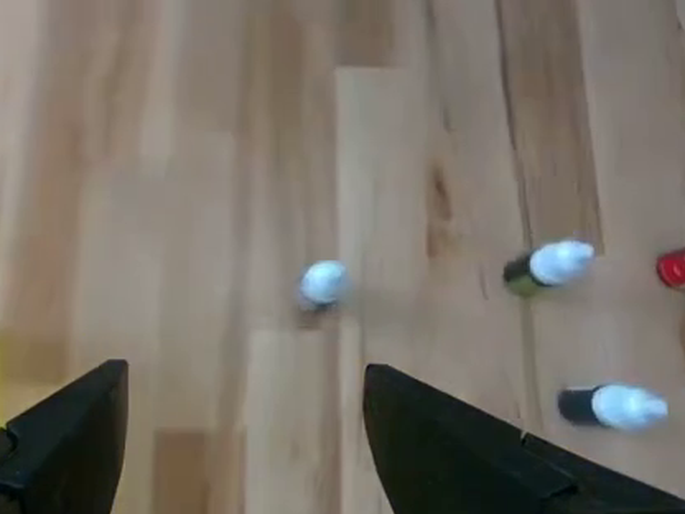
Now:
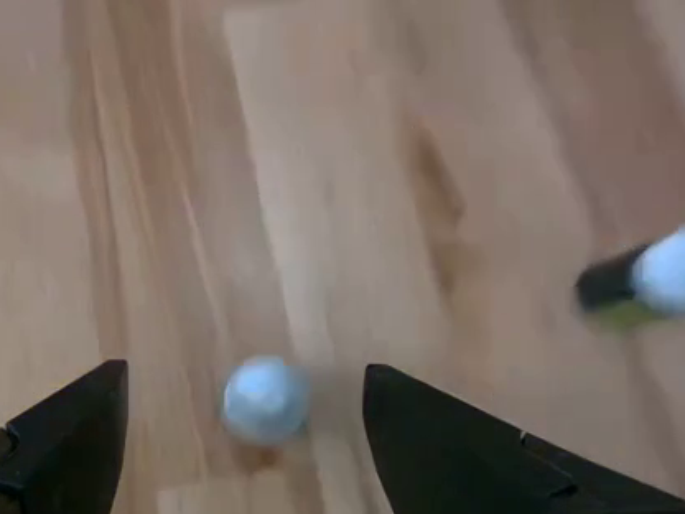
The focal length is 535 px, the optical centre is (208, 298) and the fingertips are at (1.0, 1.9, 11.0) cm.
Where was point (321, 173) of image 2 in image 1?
[376, 176]
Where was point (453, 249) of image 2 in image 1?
[442, 234]
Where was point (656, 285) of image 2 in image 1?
[536, 268]
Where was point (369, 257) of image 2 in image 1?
[393, 230]
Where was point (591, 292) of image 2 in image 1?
[509, 271]
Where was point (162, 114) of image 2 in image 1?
[290, 126]
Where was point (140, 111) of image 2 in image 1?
[278, 122]
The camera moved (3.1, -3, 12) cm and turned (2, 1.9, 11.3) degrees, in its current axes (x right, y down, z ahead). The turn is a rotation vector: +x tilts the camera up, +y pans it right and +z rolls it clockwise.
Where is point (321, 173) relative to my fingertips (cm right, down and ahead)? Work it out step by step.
Match in image 1: (376, 176)
Lens distortion: small, but the point shifts too little to triangulate reliably
Depth ≈ 15.9 cm
Right of the camera = (x − centre x) × depth / focal length = (321 − 208) × 15.9 / 535 = 3.4 cm
Down from the camera = (y − centre y) × depth / focal length = (173 − 298) × 15.9 / 535 = -3.7 cm
From the fingertips = (right, down, depth) − fingertips = (3.4, -3.7, 15.9) − (1.0, 1.9, 11.0) = (2.4, -5.6, 4.9) cm
Between the fingers? no
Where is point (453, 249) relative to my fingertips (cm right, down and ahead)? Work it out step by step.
Match in image 1: (442, 234)
Lens distortion: small
With the camera's turn undone = (442, 234) rotated by (-2, -1.9, -11.3) degrees = (405, 211)
Parallax in x = 405 − 453 = -48 px
Pixels from centre = 405 − 208 = 197 px
Depth = (focal length × move right − pixels from centre × move ahead) / parallax = (535 × 3.1 − 197 × 12) / (-48) = (1658.5 − 2364) / (-48) = -705.5 / (-48) = 14.7 cm
Right of the camera = (x − centre x) × depth / focal length = (453 − 208) × 14.7 / 535 = 6.7 cm
Down from the camera = (y − centre y) × depth / focal length = (249 − 298) × 14.7 / 535 = -1.3 cm
From the fingertips = (right, down, depth) − fingertips = (6.7, -1.3, 14.7) − (1.0, 1.9, 11.0) = (5.7, -3.2, 3.7) cm
Between the fingers? no
